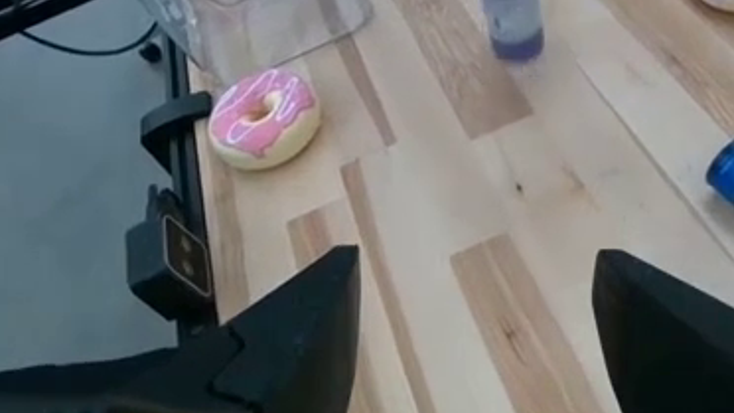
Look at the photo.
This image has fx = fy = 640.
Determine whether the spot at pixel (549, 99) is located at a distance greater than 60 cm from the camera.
No.
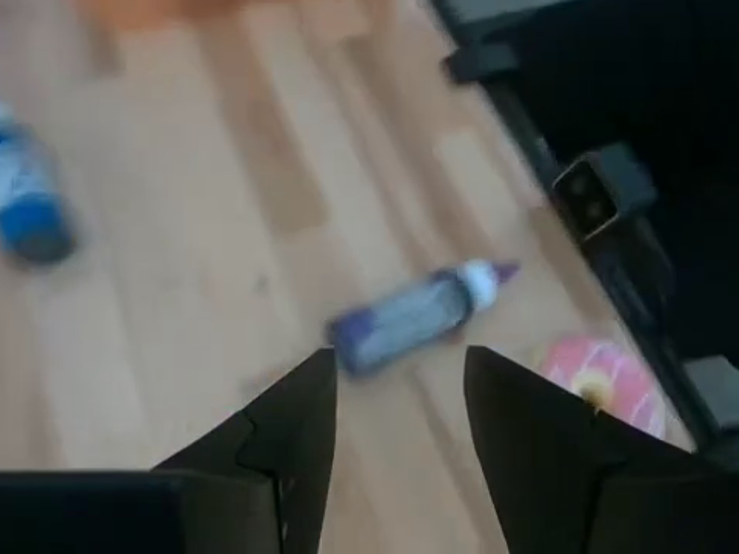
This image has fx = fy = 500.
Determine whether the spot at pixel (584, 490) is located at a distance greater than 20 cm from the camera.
No.
